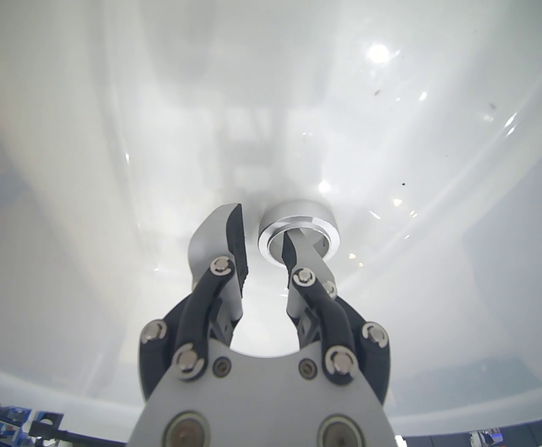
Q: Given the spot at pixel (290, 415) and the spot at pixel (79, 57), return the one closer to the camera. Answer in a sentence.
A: Between the spot at pixel (79, 57) and the spot at pixel (290, 415), the nearer to the camera turns out to be the spot at pixel (290, 415).
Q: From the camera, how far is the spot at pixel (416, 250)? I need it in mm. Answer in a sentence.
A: The spot at pixel (416, 250) is at a depth of 140 mm.
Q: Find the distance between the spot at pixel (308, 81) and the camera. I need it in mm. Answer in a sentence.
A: The spot at pixel (308, 81) is at a depth of 77 mm.
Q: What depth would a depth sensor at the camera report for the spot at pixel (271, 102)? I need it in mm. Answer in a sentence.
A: Relative to the camera, the spot at pixel (271, 102) sits at a depth of 83 mm.
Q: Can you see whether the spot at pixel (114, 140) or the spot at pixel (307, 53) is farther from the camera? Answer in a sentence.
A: In this photo, of the spot at pixel (114, 140) and the spot at pixel (307, 53), the more distant one is the spot at pixel (114, 140).
